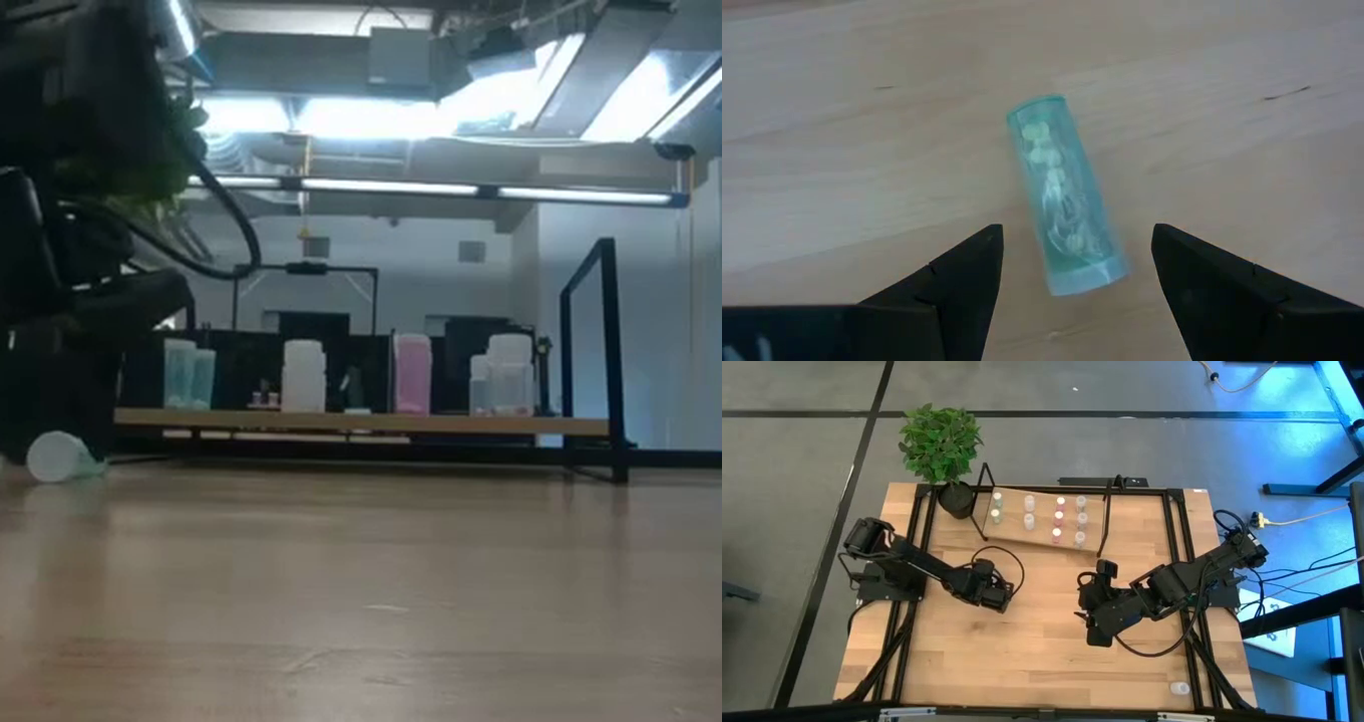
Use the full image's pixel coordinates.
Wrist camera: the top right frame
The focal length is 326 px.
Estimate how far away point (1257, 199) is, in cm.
12.6
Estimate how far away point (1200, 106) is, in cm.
13.0
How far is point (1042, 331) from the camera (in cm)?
11.6
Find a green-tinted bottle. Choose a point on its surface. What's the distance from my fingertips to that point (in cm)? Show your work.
Where the fingertips would meet: at (1076, 240), depth: about 11.0 cm
Green-tinted bottle: at (1066, 196), depth: about 11.4 cm
Ahead = object depth - fingertip depth = 11.4 - 11.0 = 0.4 cm
Right of the fingertips: about -0.3 cm
Down from the fingertips: about -1.5 cm
Straight-line distance = sqrt(ahead^2 + right^2 + down^2) = sqrt(0.4^2 + (-0.3)^2 + (-1.5)^2) = 1.6 cm
